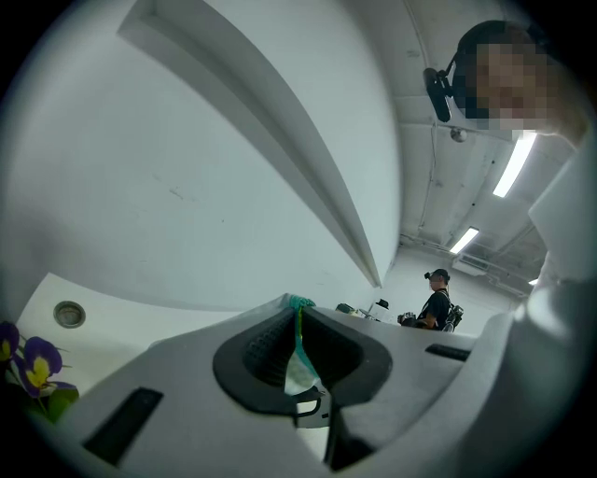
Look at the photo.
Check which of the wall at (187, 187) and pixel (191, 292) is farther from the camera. pixel (191, 292)
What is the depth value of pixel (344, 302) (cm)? roughly 181.8 centimetres
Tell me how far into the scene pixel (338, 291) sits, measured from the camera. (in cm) roughly 148.5 centimetres
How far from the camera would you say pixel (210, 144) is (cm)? roughly 34.9 centimetres
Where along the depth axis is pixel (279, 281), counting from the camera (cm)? roughly 75.2 centimetres
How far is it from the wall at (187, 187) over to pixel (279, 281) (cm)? roughly 60.8 centimetres
